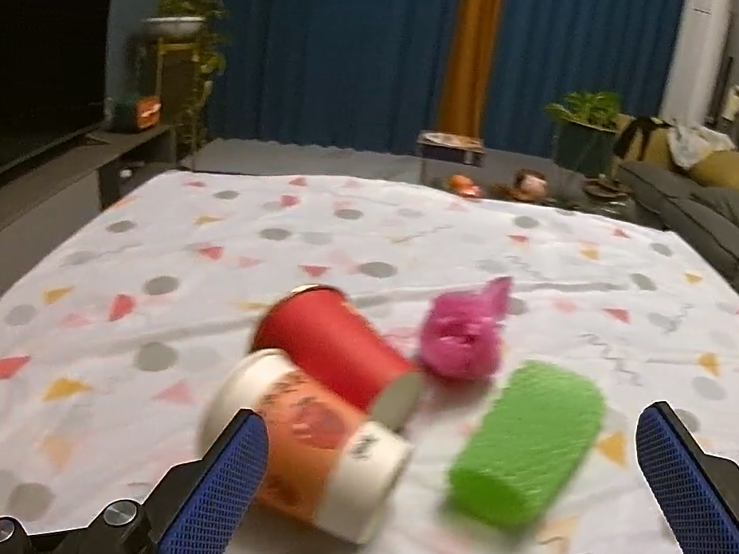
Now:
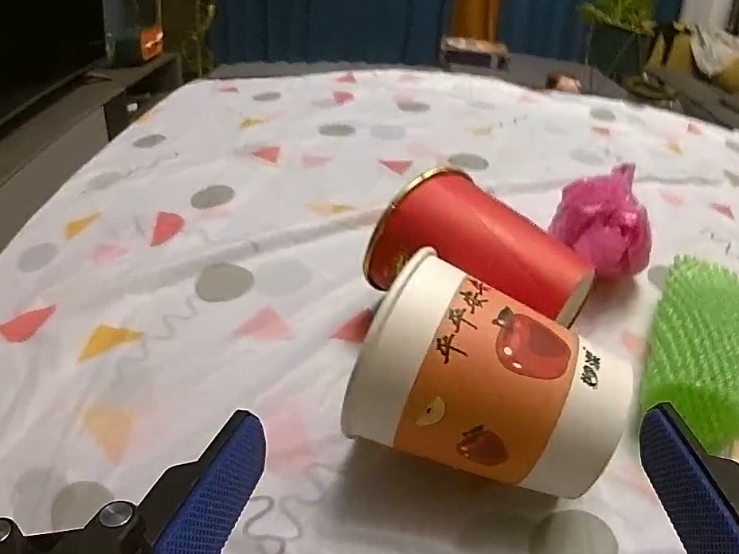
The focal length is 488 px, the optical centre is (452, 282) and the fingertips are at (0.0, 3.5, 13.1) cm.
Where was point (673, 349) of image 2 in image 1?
[483, 440]
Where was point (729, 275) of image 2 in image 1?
[577, 378]
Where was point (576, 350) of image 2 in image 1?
[354, 431]
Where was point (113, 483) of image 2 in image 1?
[54, 487]
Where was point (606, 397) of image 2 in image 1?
[367, 469]
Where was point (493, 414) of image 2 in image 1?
[284, 468]
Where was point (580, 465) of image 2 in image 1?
[350, 518]
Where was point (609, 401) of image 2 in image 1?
[369, 472]
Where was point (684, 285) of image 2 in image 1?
[522, 387]
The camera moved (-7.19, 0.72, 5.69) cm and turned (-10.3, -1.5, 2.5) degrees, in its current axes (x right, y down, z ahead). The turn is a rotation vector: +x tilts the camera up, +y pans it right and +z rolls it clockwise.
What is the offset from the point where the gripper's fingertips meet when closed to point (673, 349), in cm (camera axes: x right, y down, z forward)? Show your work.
In image 1: (483, 440)
Lens distortion: too large to triangulate
Estimated depth ≈ 19.3 cm
Right of the camera ≈ 9.5 cm
Down from the camera ≈ 2.8 cm
From the fingertips = (right, down, depth) - fingertips = (9.5, 2.8, 19.3) - (0.0, 3.5, 13.1) = (9.5, -0.7, 6.2) cm
Between the fingers? no
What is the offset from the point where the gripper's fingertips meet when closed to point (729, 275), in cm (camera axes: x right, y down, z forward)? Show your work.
In image 1: (577, 378)
Lens distortion: too large to triangulate
Estimated depth ≈ 25.2 cm
Right of the camera ≈ 16.2 cm
Down from the camera ≈ -0.5 cm
From the fingertips = (right, down, depth) - fingertips = (16.2, -0.5, 25.2) - (0.0, 3.5, 13.1) = (16.2, -4.0, 12.1) cm
Between the fingers? no
